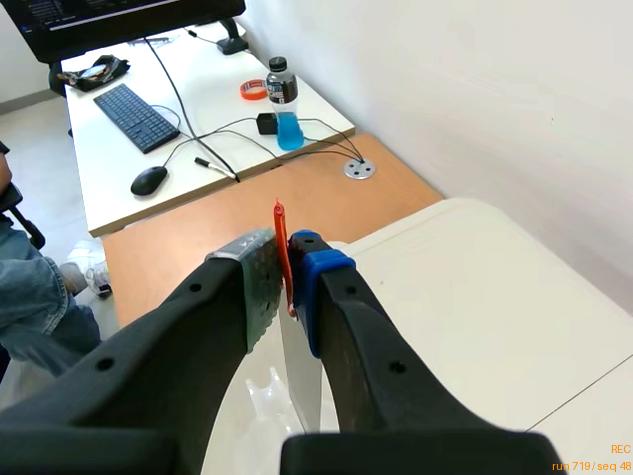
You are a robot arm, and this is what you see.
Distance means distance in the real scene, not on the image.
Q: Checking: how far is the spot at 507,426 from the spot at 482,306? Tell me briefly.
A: Around 12.6 cm, point to point.
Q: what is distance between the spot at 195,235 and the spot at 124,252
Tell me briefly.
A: approx 15.4 cm
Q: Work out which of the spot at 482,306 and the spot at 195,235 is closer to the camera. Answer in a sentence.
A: The nearer one is the spot at 482,306.
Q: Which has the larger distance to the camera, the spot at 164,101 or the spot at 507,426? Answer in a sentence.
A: The more distant is the spot at 164,101.
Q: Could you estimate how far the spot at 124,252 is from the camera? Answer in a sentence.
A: That's 82.2 cm.
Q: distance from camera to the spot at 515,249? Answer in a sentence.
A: It's about 47.8 cm away.
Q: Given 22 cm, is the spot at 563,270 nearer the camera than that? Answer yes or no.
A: No
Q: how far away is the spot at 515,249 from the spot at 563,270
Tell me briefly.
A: approx 5.6 cm
